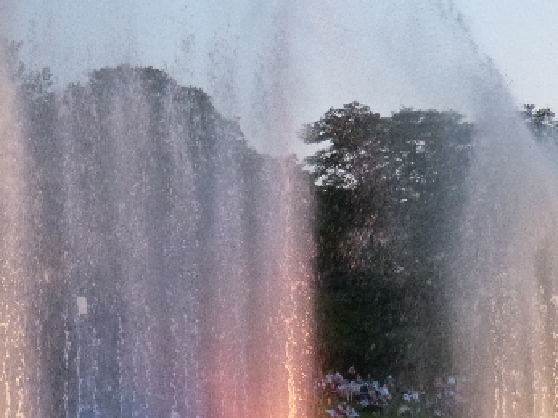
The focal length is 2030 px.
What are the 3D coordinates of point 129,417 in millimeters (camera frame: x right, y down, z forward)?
(-3497, 4879, 47371)

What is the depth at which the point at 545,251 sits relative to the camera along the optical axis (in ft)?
152

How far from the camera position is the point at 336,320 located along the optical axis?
263 ft

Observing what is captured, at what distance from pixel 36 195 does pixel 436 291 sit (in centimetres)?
3473

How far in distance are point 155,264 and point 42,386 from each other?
155 inches

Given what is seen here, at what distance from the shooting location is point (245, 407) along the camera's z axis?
4129 cm

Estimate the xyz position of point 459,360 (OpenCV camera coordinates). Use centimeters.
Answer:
(647, 547, 7343)

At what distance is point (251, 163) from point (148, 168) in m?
5.68

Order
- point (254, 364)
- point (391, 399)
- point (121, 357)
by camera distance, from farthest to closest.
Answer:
point (391, 399), point (121, 357), point (254, 364)

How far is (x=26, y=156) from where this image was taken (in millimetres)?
41732

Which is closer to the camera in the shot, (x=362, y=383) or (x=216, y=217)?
(x=216, y=217)

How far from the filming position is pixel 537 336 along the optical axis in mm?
47291

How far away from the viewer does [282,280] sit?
4144cm

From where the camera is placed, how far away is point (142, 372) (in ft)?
157

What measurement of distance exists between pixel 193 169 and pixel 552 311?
9.04 m

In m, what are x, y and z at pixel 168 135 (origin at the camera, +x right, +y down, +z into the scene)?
(-2.53, -1.67, 46.29)

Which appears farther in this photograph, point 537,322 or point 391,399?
point 391,399

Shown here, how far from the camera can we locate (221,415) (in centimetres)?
4303

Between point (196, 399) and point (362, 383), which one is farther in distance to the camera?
point (362, 383)

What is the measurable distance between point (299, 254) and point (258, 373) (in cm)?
328

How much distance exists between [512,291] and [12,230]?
12424 millimetres

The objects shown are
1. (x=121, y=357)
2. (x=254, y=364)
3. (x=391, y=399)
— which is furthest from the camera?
(x=391, y=399)

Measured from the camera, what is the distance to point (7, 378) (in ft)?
134
